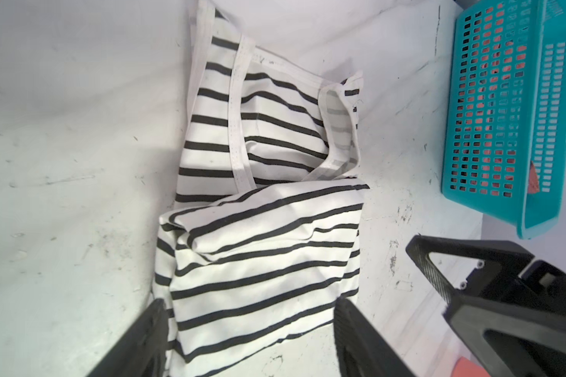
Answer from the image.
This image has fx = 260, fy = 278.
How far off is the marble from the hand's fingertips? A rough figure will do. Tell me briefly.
roughly 17 cm

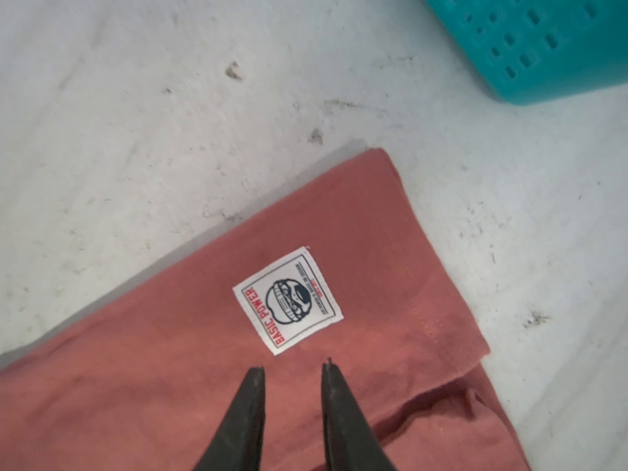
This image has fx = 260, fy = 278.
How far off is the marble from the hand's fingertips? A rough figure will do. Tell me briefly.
roughly 15 cm

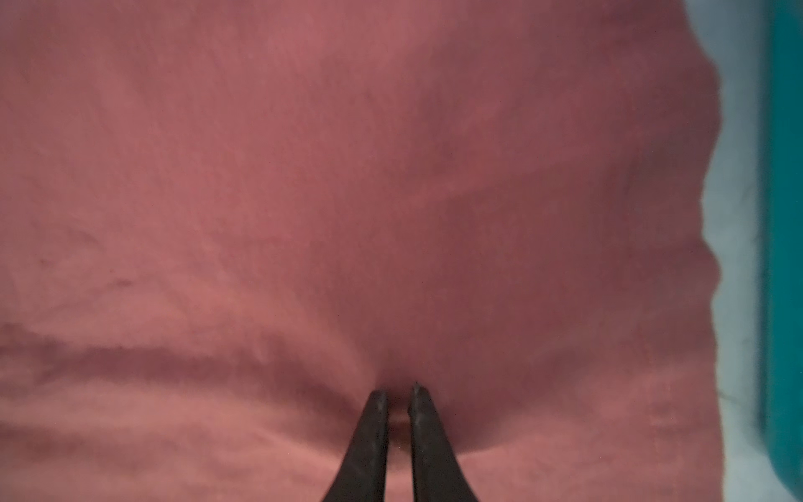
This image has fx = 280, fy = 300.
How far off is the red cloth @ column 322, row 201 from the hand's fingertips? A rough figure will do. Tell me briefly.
roughly 7 cm

